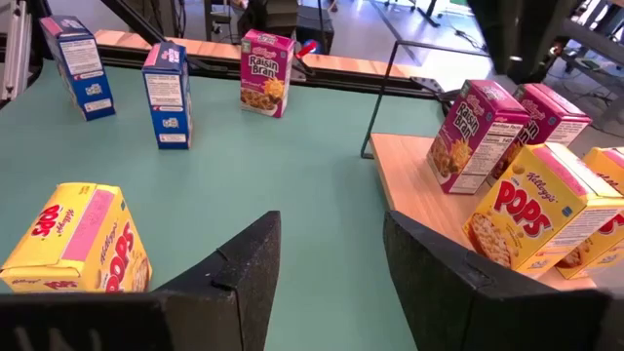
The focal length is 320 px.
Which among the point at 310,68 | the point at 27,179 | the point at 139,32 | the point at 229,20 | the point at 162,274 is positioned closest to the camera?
the point at 162,274

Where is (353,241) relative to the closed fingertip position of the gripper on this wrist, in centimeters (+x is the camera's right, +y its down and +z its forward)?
(3.9, 6.2, 26.8)

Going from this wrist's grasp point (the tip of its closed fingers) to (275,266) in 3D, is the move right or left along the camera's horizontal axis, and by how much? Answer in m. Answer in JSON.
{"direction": "left", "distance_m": 0.021}

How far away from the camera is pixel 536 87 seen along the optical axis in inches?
14.63

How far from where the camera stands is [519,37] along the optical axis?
0.805 ft

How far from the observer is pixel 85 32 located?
40.6 cm

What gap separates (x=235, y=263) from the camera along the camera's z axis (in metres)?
0.069

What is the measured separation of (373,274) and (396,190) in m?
0.105

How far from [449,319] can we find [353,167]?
414 mm

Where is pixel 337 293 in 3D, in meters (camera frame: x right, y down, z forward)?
(0.027, 0.123, 0.325)

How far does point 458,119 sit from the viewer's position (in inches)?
14.78

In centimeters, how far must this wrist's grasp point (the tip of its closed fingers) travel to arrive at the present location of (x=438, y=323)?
4.5

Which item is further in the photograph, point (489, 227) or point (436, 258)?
point (489, 227)

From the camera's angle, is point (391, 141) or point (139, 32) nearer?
point (391, 141)

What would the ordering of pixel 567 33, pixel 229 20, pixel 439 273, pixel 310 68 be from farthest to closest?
pixel 567 33
pixel 229 20
pixel 310 68
pixel 439 273

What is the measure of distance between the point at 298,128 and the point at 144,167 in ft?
0.787

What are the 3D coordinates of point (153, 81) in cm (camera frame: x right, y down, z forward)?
(-18.7, -11.0, 37.4)

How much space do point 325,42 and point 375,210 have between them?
176.2 centimetres

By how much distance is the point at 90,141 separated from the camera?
433 mm

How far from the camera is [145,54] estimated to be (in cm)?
62.5

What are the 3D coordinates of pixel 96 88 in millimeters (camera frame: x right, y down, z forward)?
(-306, -121, 445)

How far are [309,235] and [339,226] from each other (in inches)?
1.63

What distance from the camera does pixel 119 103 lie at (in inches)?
19.95

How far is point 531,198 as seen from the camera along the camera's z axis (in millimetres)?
271

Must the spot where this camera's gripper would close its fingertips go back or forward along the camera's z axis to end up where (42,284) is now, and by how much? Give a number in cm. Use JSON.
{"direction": "forward", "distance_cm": 7.3}

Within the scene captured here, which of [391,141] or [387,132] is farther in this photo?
[387,132]

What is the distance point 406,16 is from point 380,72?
3.730m
